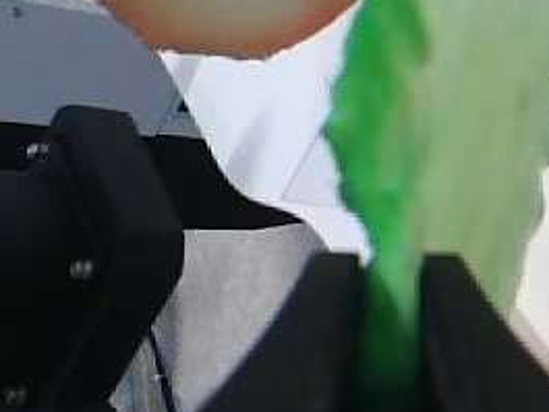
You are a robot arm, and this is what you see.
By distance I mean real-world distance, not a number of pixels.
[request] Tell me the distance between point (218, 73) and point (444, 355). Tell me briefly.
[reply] Just about 29.2 centimeters.
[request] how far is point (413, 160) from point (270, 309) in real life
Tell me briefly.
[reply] Somewhere around 173.8 centimeters.
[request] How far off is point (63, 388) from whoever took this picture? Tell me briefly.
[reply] About 43.2 centimeters from the camera.
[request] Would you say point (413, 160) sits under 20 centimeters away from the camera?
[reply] yes
